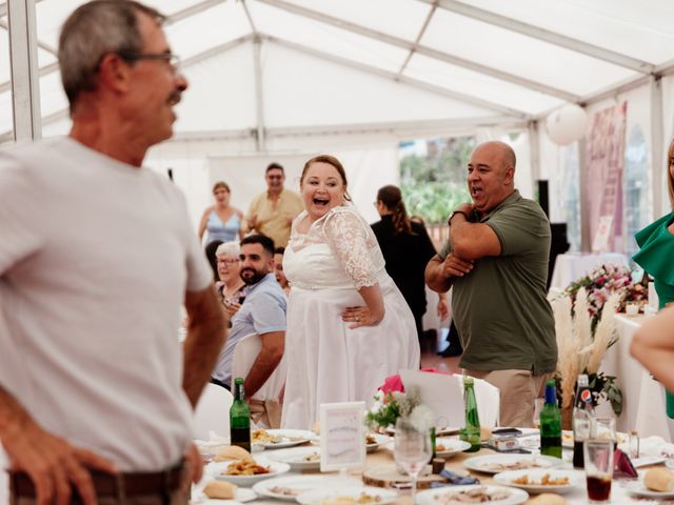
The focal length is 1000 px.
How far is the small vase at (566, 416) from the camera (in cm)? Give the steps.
Opposite edges: (567, 406), (567, 430)
Actual span ≈ 12.6 cm
Span in pixels = 430 - 406 = 24 px
Depth = focal length × actual span / span in pixels = 1000 × 12.6 / 24 = 525.0 cm
